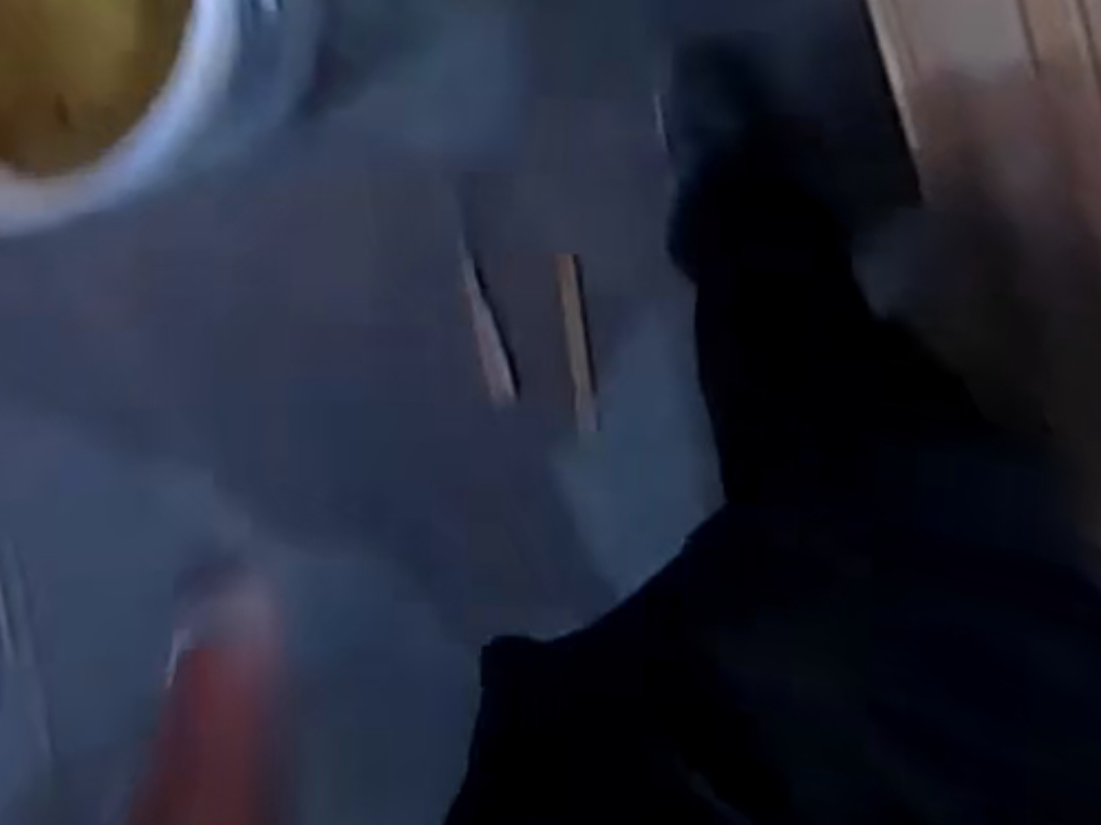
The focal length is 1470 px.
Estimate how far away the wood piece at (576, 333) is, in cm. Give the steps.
Edges: (566, 253), (588, 433)
Actual span ≈ 20.7 cm
Span in pixels = √((588 - 566)² + (433 - 253)²) = 181 px
Depth = focal length × actual span / span in pixels = 1470 × 20.7 / 181 = 168.1 cm
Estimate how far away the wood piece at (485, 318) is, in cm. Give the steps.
Edges: (466, 235), (506, 406)
Actual span ≈ 20.4 cm
Span in pixels = √((506 - 466)² + (406 - 235)²) = 176 px
Depth = focal length × actual span / span in pixels = 1470 × 20.4 / 176 = 170.4 cm
